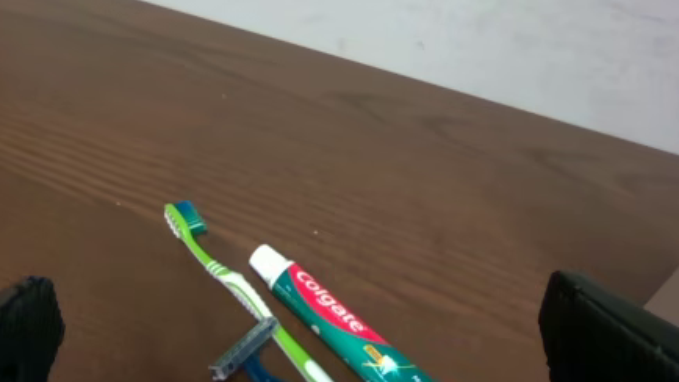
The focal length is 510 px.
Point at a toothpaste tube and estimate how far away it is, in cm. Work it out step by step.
Position in the image: (376, 354)
Edge pixels: (333, 348), (358, 319)
Span in the image = √((358 − 333)² + (348 − 319)²) = 38 px
Actual span ≈ 2.1 cm
Distance = focal length × actual span ÷ span in the image = 510 × 2.1 ÷ 38 = 28.2 cm
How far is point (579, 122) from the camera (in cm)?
59.8
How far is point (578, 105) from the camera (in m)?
0.588
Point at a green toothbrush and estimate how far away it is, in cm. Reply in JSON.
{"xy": [185, 221], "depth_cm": 32.7}
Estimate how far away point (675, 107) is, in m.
0.565
